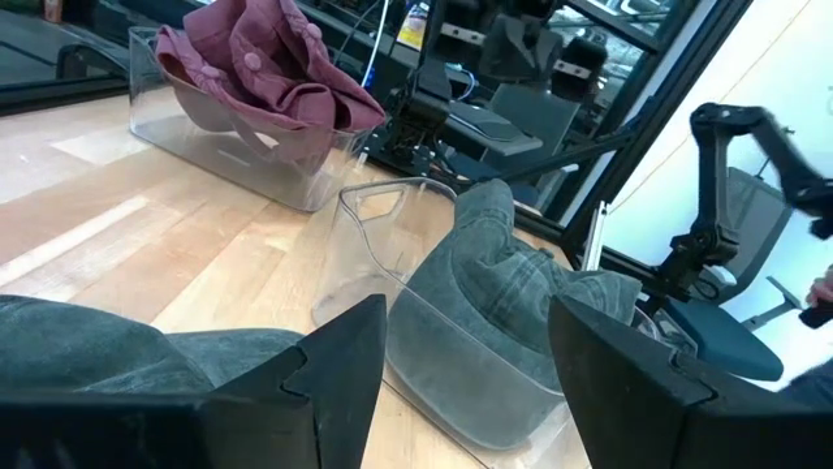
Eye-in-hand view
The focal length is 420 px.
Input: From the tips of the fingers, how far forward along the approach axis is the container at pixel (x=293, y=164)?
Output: About 379mm along the axis.
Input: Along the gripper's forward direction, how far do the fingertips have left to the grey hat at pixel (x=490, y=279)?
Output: Approximately 205mm.
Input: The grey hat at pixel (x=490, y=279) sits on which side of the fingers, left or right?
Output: That's right.
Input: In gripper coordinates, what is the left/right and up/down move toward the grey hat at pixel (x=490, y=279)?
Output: Move the gripper 44mm to the right and 88mm down.
